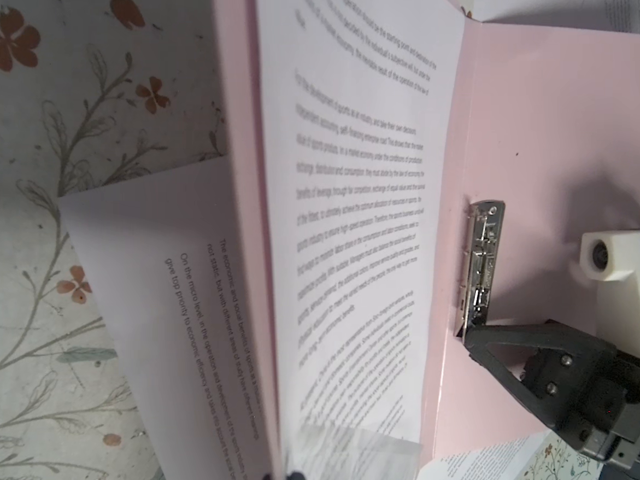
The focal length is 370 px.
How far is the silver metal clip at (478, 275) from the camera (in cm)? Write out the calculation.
True size ≈ 8.3 cm
Opposite edges: (473, 325), (488, 200)
Size in pixels = √((488 − 473)² + (325 − 200)²) = 126 px
Distance = focal length × true size ÷ size in pixels = 370 × 8.3 ÷ 126 = 24.4 cm
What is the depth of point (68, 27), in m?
0.13
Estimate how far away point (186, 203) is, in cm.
16.0
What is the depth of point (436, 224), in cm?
23.9
